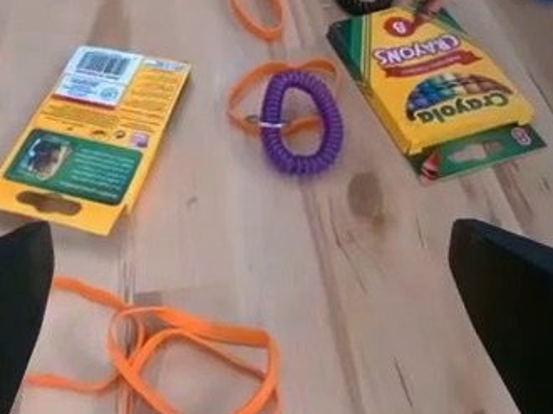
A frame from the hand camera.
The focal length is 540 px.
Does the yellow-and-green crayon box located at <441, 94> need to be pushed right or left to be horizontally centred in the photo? Left
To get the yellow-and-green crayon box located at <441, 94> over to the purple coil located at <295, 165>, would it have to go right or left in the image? Left
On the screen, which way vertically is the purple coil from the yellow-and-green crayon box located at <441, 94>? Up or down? Down
